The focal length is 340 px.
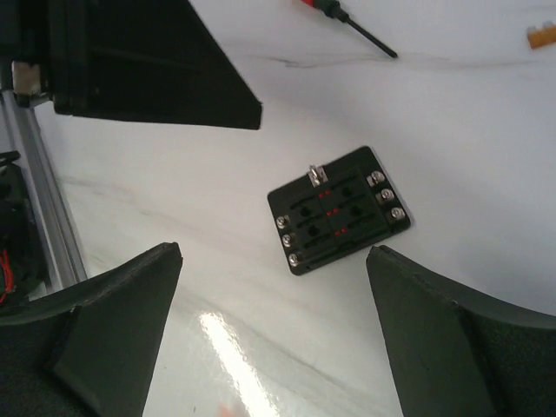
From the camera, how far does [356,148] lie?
0.26 m

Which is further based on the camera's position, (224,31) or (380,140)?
(224,31)

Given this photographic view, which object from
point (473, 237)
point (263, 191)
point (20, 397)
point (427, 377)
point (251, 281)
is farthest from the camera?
point (263, 191)

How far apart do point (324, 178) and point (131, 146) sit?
227mm

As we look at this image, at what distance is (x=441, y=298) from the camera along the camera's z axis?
8.6 centimetres

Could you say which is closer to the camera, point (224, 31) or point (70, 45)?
point (70, 45)

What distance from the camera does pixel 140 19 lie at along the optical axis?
125mm

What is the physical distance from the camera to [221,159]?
0.30 m

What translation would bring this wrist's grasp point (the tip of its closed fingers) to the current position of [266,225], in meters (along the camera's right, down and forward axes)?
(-0.005, -0.007, 0.111)

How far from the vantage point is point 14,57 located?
100 mm

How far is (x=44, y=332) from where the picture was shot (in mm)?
63

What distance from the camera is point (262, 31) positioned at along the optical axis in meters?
0.35

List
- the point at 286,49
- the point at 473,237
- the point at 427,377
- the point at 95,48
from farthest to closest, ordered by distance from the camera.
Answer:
the point at 286,49 → the point at 473,237 → the point at 95,48 → the point at 427,377

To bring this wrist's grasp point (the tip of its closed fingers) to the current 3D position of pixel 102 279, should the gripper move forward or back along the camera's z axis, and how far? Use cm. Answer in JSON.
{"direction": "back", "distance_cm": 5.1}

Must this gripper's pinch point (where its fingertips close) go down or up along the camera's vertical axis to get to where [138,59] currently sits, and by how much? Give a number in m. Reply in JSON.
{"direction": "up", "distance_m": 0.075}

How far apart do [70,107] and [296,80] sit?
224 millimetres

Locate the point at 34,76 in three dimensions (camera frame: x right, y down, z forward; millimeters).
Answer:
(-74, -40, 101)

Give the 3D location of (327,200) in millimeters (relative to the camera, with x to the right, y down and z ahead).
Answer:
(31, -7, 225)

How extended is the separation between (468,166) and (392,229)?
0.07m

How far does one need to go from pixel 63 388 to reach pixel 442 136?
0.795ft

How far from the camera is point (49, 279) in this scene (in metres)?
0.34

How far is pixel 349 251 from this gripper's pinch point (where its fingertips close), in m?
0.09

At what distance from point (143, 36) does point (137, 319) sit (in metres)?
0.10

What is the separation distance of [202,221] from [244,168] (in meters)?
0.06

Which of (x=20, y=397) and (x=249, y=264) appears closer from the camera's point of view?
(x=20, y=397)

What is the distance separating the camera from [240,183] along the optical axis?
0.28m

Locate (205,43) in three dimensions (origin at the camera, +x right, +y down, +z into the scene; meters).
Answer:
(-0.031, -0.069, 0.139)
